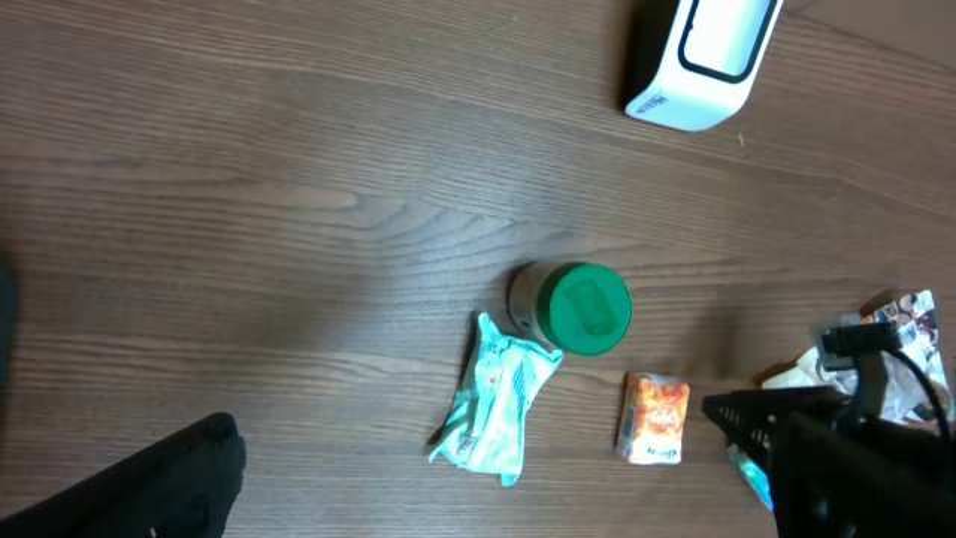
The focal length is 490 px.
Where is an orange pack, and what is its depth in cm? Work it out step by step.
Pixel: (655, 395)
Opposite edges: (647, 463), (658, 376)
Apparent size = √((658 − 647)² + (463 − 376)²) = 88 px
True size ≈ 7.7 cm
Distance = focal length × true size / apparent size = 490 × 7.7 / 88 = 42.9 cm
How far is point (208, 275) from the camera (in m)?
0.35
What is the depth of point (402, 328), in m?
0.39
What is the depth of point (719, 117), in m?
0.42
